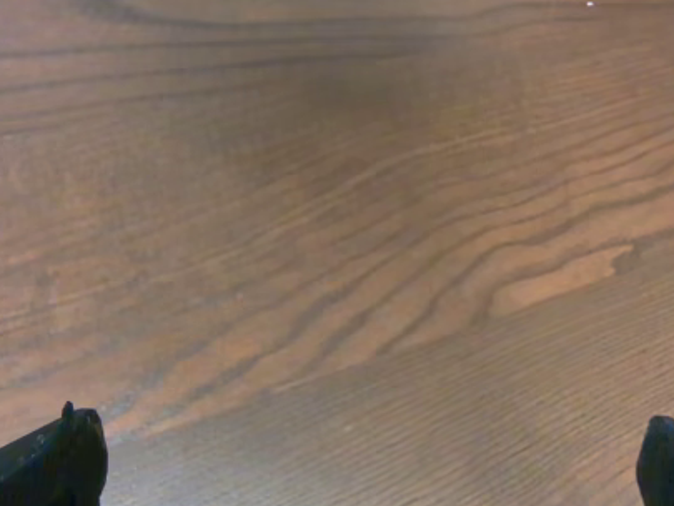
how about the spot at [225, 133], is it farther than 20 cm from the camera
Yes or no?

yes

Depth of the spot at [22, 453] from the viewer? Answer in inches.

I'd estimate 3.0 in.

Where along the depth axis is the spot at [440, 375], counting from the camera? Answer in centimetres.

Looks like 33.6 cm.

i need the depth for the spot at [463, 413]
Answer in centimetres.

About 33.3 cm.

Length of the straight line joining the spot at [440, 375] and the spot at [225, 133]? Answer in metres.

~0.205 m

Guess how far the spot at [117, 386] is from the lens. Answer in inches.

That's 12.2 in.

